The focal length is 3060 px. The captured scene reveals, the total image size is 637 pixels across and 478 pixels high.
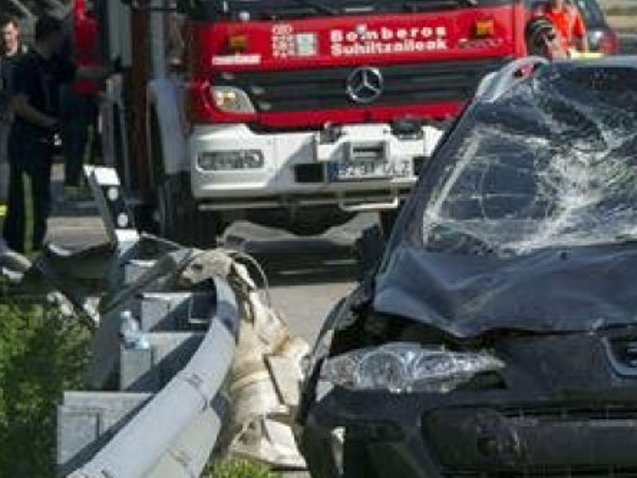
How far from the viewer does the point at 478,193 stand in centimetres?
940

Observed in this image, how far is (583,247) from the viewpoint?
8.77 meters

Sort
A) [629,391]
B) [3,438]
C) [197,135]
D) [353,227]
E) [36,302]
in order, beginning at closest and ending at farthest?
[629,391]
[3,438]
[36,302]
[197,135]
[353,227]

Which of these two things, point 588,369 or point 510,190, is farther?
point 510,190

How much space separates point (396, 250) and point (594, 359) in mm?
1250

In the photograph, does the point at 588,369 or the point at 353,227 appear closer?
the point at 588,369

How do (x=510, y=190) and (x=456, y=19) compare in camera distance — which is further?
(x=456, y=19)

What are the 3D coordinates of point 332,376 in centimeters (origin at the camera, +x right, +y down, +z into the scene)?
(4, 38, 835)

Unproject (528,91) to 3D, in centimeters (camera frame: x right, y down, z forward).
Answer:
(69, -49, 1007)

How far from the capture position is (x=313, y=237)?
21945 mm

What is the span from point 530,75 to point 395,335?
2091mm

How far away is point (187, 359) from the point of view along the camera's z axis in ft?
31.5

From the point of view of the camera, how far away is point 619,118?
9753 millimetres

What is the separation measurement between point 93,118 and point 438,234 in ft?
48.5

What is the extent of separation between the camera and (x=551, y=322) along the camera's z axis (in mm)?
8098

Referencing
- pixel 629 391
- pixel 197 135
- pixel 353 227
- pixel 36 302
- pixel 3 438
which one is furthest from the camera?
pixel 353 227

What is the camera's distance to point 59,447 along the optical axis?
26.3 ft

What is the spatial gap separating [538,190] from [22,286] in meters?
6.74

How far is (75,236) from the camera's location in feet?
74.3

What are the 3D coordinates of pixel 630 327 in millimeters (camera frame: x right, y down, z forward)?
(820, 234, 8024)

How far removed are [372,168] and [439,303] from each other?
10096mm

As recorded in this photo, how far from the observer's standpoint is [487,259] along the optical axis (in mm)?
8754

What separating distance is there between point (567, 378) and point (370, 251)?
1535mm
